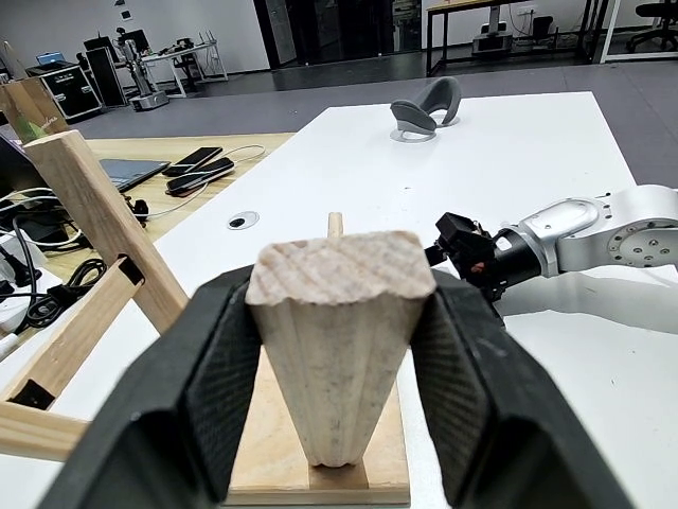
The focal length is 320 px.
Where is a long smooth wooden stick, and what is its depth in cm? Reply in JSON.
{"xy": [78, 191], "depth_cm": 15.8}
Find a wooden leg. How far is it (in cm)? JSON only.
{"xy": [335, 302], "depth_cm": 6.8}
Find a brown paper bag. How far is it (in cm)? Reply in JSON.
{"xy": [29, 108], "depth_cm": 101.4}
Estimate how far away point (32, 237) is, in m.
0.586
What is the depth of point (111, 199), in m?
0.164
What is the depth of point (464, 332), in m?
0.061
